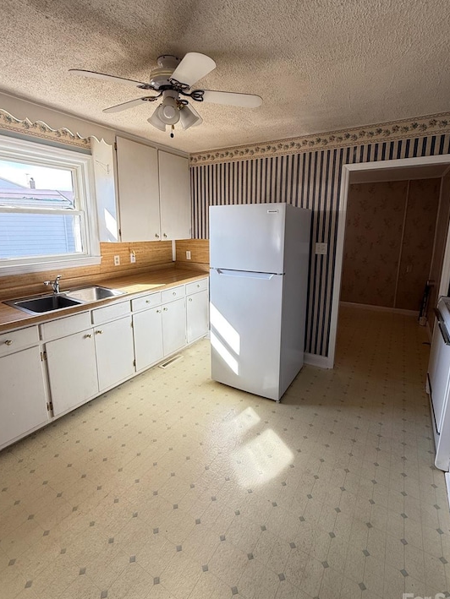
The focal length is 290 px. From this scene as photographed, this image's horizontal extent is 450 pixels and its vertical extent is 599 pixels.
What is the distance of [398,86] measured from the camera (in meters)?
1.86

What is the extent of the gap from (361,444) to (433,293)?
299cm

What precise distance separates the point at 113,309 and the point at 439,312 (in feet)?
8.95

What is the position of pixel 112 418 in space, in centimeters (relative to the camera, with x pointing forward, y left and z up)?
(241, 91, -95)

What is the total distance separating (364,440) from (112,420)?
6.35ft

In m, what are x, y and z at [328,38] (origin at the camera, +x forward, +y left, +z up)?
(1.36, -0.50, 1.28)

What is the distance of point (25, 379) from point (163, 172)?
247cm

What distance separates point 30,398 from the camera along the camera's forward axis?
2.07 metres

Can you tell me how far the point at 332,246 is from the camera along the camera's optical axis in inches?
117

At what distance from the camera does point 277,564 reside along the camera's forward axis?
1.44 meters

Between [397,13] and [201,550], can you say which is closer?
[397,13]

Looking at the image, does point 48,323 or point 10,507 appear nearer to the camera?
point 10,507

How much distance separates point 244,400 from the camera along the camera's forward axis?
8.83 ft

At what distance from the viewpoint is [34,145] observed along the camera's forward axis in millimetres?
2404

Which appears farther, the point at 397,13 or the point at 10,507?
the point at 10,507

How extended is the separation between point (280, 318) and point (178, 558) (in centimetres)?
162

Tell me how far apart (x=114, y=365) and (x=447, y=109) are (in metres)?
3.47

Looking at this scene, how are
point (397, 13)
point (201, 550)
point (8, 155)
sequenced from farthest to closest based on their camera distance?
point (8, 155) > point (201, 550) > point (397, 13)

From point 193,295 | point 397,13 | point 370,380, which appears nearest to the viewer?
point 397,13

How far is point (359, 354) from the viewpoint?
3.59m

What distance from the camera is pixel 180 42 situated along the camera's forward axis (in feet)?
4.55

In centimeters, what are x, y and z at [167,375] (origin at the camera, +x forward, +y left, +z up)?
(306, 60, -77)

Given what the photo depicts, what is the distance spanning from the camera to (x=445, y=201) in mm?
3914
